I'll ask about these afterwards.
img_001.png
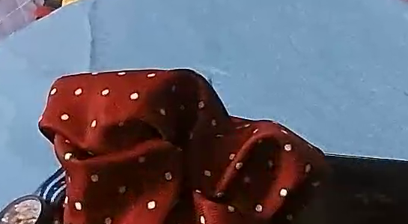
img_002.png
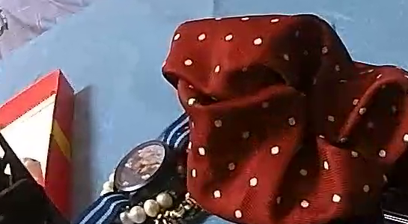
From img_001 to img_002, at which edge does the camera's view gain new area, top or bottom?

Bottom.

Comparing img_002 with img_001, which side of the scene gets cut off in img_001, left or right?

Left.

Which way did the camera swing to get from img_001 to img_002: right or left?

Left.

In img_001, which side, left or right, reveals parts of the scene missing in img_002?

Right.

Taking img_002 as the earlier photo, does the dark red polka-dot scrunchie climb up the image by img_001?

No.

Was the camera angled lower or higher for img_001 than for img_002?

Higher.

